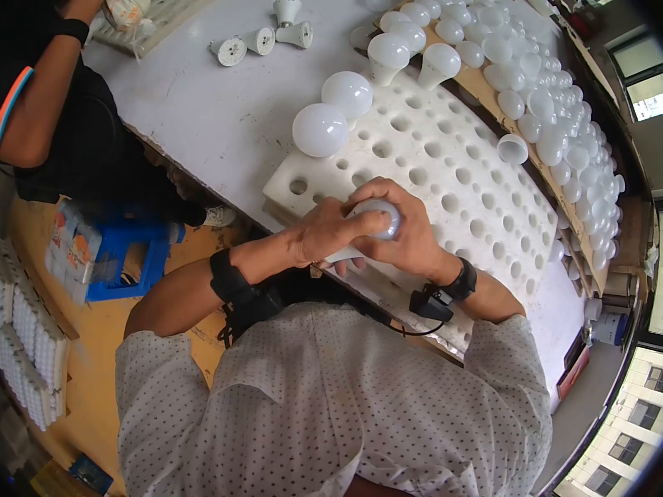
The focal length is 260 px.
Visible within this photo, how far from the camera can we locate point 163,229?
2.699 feet

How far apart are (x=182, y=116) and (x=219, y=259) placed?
329mm

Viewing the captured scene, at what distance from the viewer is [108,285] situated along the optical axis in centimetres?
58.1

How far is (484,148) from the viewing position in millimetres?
397

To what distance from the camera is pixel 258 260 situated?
0.835ft

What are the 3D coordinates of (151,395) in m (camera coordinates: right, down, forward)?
(-0.157, 0.131, 0.153)

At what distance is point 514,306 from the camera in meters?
0.296

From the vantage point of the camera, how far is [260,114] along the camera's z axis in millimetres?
399

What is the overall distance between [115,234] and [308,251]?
2.416ft

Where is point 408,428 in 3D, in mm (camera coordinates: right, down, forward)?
(64, 148, 163)

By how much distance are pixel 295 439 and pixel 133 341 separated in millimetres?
188

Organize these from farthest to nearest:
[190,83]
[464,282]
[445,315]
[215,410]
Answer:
1. [190,83]
2. [445,315]
3. [464,282]
4. [215,410]

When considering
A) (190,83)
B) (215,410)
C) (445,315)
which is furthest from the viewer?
(190,83)

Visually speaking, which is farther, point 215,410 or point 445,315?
point 445,315

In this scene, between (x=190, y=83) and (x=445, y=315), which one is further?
(x=190, y=83)

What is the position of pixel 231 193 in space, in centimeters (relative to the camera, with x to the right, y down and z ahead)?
(-16.5, -9.1, 39.1)

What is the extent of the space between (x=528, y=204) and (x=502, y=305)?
0.280 metres

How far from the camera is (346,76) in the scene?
0.869 feet

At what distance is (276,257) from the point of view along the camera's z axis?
0.257m

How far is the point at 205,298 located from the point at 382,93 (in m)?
0.402

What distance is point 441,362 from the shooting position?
27.2 centimetres

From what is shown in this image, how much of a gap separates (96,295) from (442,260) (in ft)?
2.958
